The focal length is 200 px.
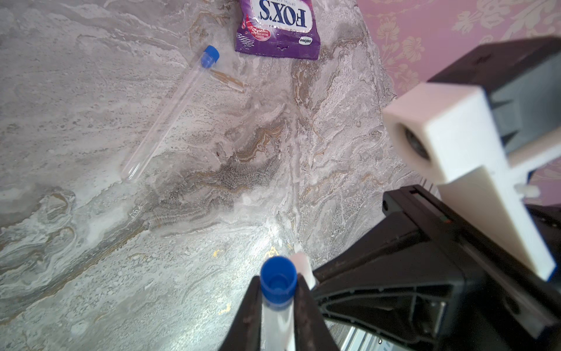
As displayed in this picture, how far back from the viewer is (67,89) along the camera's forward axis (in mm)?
169

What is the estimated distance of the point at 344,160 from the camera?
339 millimetres

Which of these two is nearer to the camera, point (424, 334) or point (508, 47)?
point (508, 47)

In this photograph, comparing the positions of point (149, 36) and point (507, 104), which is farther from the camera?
point (149, 36)

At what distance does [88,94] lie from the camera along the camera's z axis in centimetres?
17.6

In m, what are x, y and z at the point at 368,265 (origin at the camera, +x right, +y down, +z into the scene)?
(0.051, 0.049, 0.111)

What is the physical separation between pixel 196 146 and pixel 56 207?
0.12 meters

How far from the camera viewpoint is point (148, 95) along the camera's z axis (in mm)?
199

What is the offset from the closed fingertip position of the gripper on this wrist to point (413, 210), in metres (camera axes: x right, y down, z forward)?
(0.085, -0.028, 0.029)

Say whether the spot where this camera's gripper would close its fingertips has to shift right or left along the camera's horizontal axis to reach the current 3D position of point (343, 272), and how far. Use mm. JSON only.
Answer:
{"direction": "right", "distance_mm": 38}

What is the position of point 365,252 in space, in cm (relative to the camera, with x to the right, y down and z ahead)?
(5.2, 4.4, 11.7)

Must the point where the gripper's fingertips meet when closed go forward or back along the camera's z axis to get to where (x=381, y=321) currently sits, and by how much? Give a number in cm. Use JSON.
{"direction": "forward", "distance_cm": 2.3}

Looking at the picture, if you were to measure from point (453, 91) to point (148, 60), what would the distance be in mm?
248

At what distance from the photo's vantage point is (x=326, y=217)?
313 millimetres

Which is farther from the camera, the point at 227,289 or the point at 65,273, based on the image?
the point at 227,289

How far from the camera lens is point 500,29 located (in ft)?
1.10

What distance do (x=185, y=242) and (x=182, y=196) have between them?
0.154ft

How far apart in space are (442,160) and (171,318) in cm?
25.7

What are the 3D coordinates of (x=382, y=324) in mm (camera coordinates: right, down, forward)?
(62, 85, 117)

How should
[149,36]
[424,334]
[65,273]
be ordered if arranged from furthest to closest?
[149,36] → [65,273] → [424,334]

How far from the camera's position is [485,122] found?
6.5cm

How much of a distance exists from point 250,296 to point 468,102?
0.331 ft

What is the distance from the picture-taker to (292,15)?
259mm

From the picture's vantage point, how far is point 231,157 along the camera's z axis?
24.0cm

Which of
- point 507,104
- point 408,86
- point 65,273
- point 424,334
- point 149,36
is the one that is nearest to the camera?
point 507,104

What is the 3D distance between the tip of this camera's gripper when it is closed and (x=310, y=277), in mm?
26

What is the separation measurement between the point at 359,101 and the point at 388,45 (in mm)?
202
